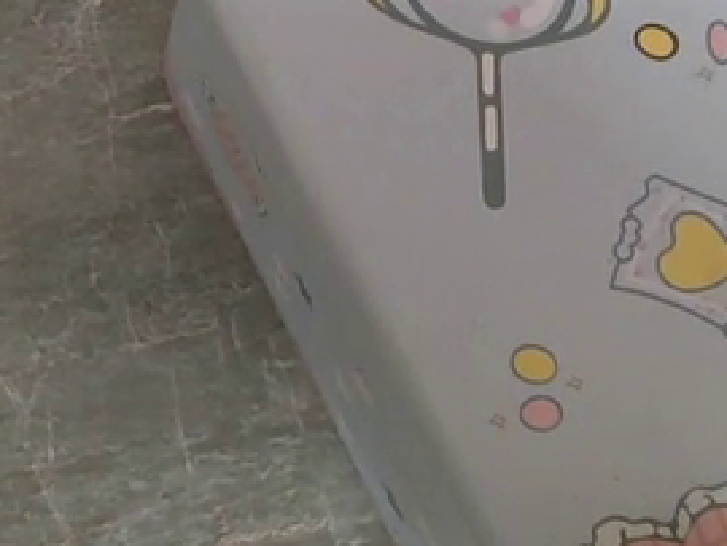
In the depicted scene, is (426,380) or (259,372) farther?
(259,372)

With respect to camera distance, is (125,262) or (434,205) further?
(125,262)

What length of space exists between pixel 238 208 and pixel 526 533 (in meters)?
0.073

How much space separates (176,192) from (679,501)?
3.58 inches

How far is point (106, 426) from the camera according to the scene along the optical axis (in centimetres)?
15.7

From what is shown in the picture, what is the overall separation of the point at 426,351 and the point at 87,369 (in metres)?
0.081

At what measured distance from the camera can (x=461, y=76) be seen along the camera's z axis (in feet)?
0.298

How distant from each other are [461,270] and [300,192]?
15 mm

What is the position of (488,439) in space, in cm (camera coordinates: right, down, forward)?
(1.0, 1.4, 9.1)

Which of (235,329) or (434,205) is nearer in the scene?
(434,205)

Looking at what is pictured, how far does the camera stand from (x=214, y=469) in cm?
16.1

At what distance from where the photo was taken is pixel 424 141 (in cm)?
9.0

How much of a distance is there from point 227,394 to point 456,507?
74 mm

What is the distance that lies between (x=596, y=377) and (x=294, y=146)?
0.106 feet

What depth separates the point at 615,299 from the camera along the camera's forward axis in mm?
93

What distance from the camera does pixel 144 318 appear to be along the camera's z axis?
0.517ft

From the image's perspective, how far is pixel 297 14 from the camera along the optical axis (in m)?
0.088

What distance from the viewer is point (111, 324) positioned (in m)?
0.157

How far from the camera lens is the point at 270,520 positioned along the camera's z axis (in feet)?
0.534

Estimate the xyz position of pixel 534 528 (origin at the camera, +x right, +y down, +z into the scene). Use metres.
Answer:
(0.014, 0.021, 0.091)

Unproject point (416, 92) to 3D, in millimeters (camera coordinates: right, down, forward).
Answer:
(4, -15, 90)
